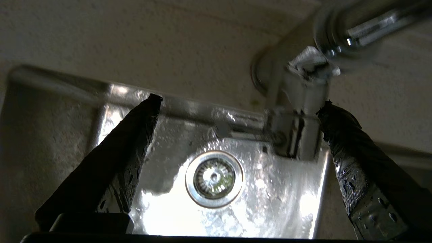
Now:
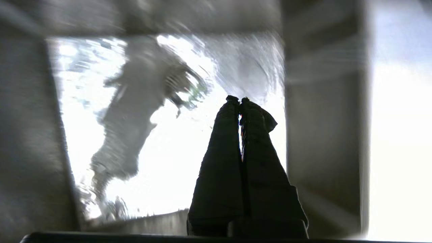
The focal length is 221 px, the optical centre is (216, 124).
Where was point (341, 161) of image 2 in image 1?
out of view
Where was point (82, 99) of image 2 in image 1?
hidden
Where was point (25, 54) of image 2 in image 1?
[82, 115]
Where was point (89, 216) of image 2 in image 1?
out of view
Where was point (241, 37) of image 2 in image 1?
hidden
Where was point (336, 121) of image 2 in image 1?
out of view
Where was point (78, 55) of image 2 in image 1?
hidden
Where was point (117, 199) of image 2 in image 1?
out of view
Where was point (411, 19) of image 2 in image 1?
out of view
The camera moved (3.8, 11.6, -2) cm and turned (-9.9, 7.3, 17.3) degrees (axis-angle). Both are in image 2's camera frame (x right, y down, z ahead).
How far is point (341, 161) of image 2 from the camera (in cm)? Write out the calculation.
Same point in image 1: out of view, so can't triangulate
Depth by eye ≈ 39.0 cm
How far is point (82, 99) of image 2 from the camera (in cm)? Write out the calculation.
Same point in image 1: hidden, so can't triangulate
Depth by eye ≈ 43.9 cm
